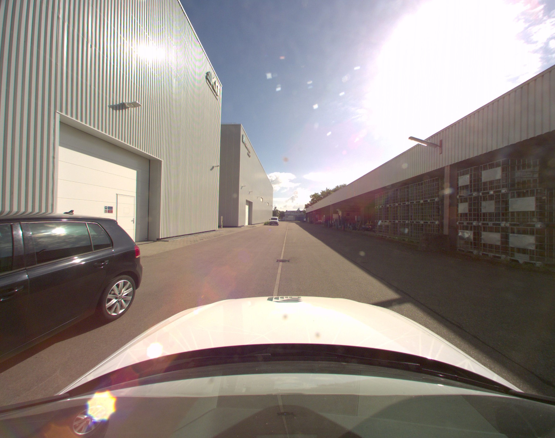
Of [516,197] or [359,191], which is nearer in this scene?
[516,197]

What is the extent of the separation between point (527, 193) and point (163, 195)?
16.1m

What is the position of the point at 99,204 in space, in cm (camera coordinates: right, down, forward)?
(-735, -55, 837)

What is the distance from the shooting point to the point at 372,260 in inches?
281

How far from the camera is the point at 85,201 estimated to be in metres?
7.82

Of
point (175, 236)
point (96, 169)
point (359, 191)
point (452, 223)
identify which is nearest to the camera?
point (96, 169)

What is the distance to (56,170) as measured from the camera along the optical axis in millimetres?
6233

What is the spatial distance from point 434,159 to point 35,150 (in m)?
15.3

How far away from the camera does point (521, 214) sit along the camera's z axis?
7.82 metres

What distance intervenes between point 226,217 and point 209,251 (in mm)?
21333

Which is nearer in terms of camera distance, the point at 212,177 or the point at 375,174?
the point at 375,174

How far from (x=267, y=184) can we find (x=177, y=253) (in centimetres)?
5787

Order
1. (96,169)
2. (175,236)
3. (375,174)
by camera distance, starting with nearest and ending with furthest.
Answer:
1. (96,169)
2. (175,236)
3. (375,174)

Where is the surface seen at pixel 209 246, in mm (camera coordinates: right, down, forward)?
(-3450, 1344, 9977)

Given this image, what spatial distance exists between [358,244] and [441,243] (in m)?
3.67

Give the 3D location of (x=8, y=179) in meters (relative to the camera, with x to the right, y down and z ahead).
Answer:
(-6.79, -0.93, 5.17)

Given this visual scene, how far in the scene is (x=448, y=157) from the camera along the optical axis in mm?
9493

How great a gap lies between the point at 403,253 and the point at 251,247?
6765 mm

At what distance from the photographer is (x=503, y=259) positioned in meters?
6.89

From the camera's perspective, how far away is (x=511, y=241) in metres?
6.75

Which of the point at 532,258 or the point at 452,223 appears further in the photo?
the point at 452,223

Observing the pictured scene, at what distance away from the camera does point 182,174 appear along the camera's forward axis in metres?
13.6

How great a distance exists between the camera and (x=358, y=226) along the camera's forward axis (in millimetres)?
25688
